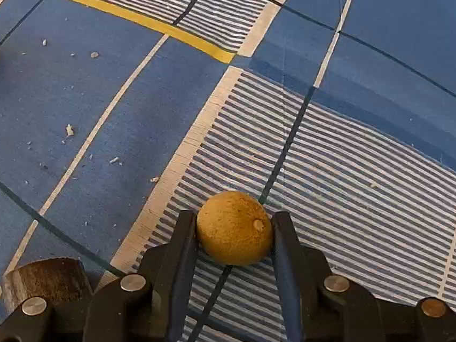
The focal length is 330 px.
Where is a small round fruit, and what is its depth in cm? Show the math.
Location: (235, 228)
Edges: (196, 228), (273, 228)
Apparent size = 273 − 196 = 77 px
Physical size ≈ 2.6 cm
Depth = focal length × physical size ÷ apparent size = 330 × 2.6 ÷ 77 = 11.1 cm
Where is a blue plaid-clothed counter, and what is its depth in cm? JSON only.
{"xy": [401, 60], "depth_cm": 16.6}
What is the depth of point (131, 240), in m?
0.118
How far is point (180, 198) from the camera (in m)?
0.127
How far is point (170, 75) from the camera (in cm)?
15.1
